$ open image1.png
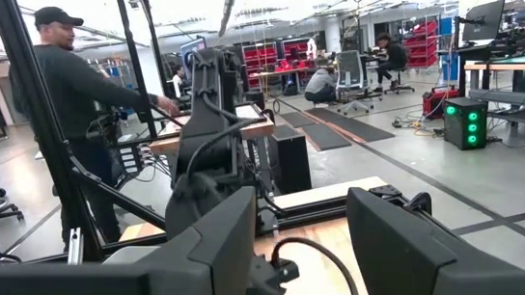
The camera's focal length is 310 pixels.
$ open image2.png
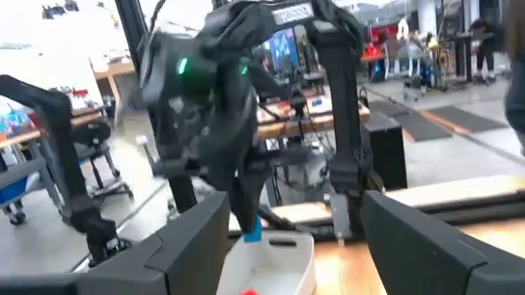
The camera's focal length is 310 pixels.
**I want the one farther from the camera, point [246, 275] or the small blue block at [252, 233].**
point [246, 275]

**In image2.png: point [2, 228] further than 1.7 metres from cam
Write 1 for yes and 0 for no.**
1

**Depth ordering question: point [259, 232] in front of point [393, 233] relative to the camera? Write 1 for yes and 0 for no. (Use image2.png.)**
0

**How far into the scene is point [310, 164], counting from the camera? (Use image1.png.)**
3.27 metres

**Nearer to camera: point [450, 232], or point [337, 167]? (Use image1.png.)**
point [450, 232]

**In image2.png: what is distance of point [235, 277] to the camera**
0.54 metres

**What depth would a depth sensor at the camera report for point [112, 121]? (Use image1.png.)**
1.92 metres

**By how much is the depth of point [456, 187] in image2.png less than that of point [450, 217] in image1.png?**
1.24 metres

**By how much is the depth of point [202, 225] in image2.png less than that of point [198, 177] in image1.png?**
0.25 metres

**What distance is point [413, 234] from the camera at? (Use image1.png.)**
0.07 metres

